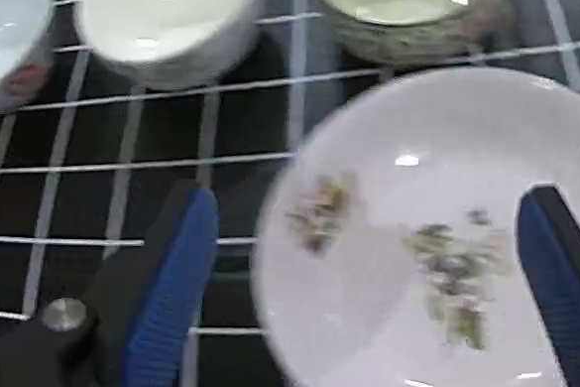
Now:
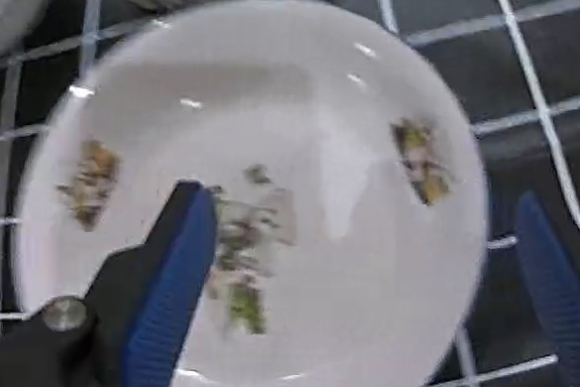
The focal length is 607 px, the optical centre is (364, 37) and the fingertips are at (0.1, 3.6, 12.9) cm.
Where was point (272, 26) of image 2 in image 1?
[503, 93]
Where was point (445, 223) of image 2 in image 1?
out of view
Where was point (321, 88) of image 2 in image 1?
[537, 149]
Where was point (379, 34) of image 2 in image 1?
out of view
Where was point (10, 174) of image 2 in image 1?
[216, 197]
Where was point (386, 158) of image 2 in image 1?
out of view
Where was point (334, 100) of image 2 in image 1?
[547, 159]
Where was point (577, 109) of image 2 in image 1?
out of view
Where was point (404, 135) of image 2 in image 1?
out of view
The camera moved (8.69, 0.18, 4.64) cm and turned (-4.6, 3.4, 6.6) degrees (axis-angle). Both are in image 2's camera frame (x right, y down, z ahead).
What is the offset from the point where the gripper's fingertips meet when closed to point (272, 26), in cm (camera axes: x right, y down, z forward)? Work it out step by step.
In image 1: (503, 93)
Lens distortion: small
With the camera's turn undone = (503, 93) rotated by (4.6, -3.4, -6.6) degrees = (468, 30)
Parallax in x = 468 − 272 = 196 px
Pixels from centre = 468 − 364 = 104 px
Depth = (focal length × move right − pixels from centre × move ahead) ÷ parallax = (607 × 8.69 − 104 × 4.64) ÷ 196 = (5274.83 − 482.56) ÷ 196 = 4792.27 ÷ 196 = 24.5 cm
Right of the camera = (x − centre x) × depth ÷ focal length = (272 − 364) × 24.5 ÷ 607 = -3.7 cm
Down from the camera = (y − centre y) × depth ÷ focal length = (26 − 37) × 24.5 ÷ 607 = -0.4 cm
Offset = (right, down, depth) − fingertips = (-3.7, -0.4, 24.5) − (0.1, 3.6, 12.9) = (-3.8, -4.0, 11.6) cm
Between the fingers? no
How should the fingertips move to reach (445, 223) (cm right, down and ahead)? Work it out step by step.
In image 1: out of view, so can't triangulate
Estimated depth ≈ 19.3 cm
Right of the camera ≈ 2.7 cm
Down from the camera ≈ 6.1 cm
Offset = (right, down, depth) − fingertips = (2.7, 6.1, 19.3) − (0.1, 3.6, 12.9) = (2.6, 2.5, 6.4) cm
Between the fingers? no
